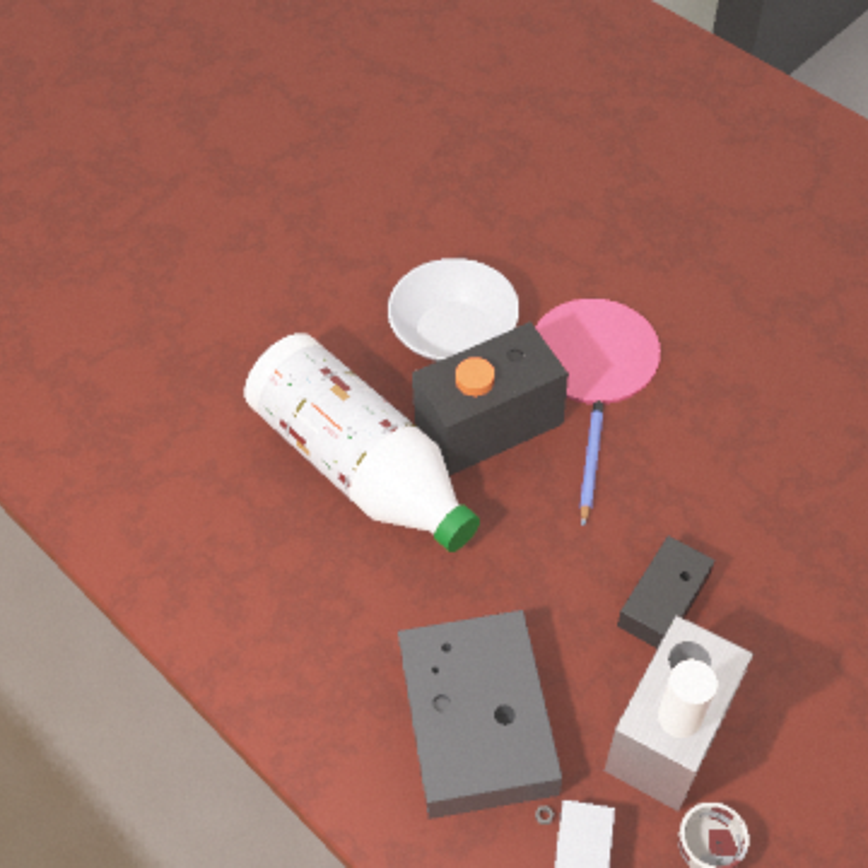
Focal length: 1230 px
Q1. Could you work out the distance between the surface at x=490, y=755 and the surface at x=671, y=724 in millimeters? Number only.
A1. 112

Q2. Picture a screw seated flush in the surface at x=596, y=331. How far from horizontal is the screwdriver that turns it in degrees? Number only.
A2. 90

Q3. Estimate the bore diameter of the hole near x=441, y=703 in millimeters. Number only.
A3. 11

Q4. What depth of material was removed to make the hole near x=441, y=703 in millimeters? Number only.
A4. 6

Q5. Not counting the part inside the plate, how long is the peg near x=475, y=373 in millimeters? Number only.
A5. 9

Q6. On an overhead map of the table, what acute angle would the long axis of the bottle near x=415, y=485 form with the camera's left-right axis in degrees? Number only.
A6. 46

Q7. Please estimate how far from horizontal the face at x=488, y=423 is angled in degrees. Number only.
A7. 89

